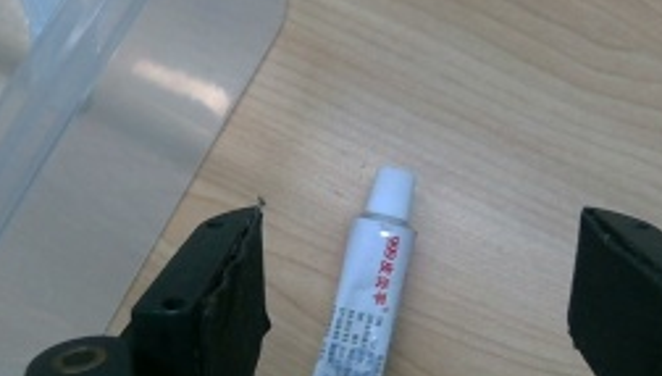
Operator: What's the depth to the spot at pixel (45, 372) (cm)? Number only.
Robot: 6.7
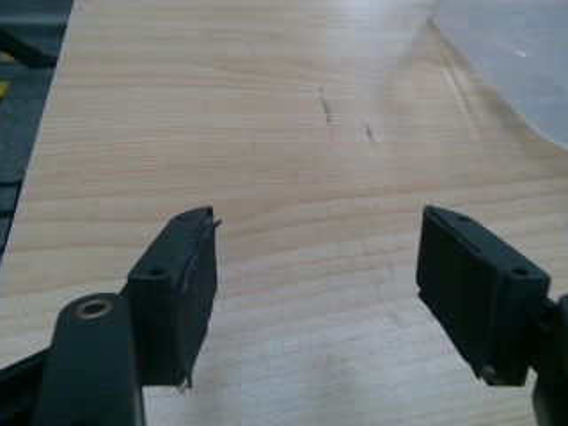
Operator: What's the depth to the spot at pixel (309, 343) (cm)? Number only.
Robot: 14.3
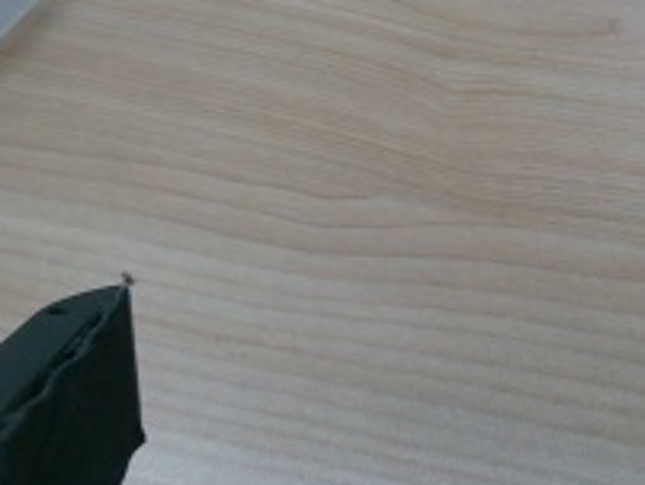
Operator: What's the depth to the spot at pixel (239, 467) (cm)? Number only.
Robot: 15.3
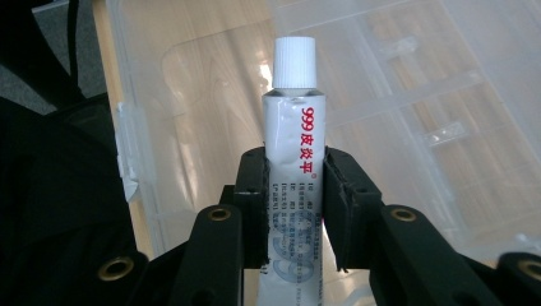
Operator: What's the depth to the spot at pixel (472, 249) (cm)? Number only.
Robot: 26.8
